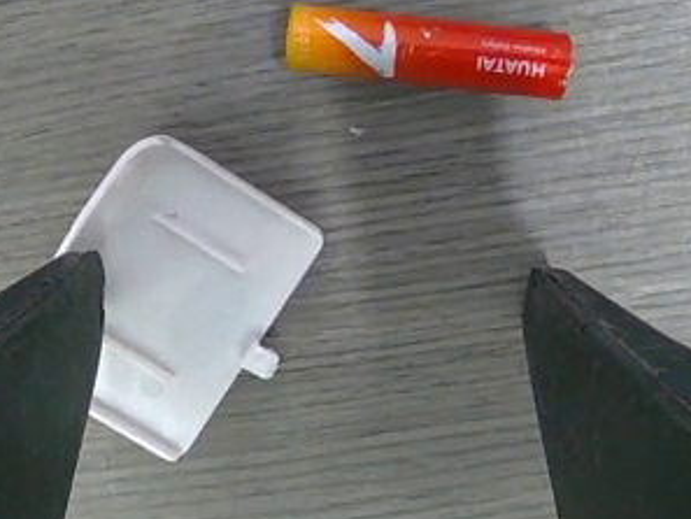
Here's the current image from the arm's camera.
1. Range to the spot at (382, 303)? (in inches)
That's 6.0 in.
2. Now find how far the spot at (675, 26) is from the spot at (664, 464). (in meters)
Just about 0.076 m.
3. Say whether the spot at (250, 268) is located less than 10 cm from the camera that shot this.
no
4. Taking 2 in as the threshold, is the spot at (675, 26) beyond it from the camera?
yes
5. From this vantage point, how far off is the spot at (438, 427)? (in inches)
Its depth is about 6.3 in.
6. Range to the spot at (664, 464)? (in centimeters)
9.3 cm from the camera.
